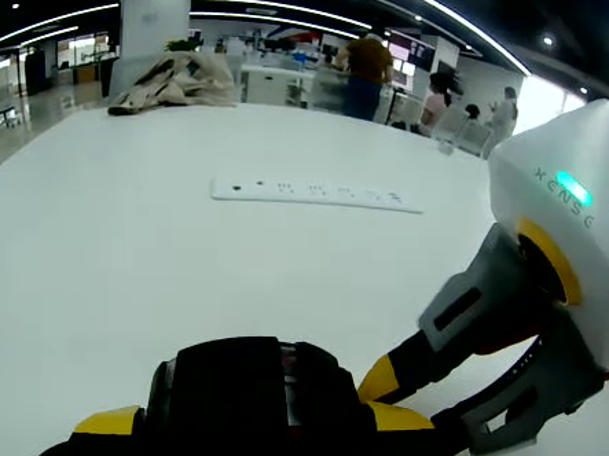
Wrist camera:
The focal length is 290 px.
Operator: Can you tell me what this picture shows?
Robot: It shows a white table in a busy open office, with a long white strip and a crumpled beige cloth on it, a second gripper marked XENSE at the right, and people in the background.
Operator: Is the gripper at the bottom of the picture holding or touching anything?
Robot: Its yellow-tipped fingers are at a dark, bulky object at the bottom edge, but it's hard to tell whether they are gripping it.
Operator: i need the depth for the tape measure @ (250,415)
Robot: 6.8cm
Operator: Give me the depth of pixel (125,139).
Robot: 45.1cm
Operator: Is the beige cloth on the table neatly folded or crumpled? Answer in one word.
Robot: Crumpled
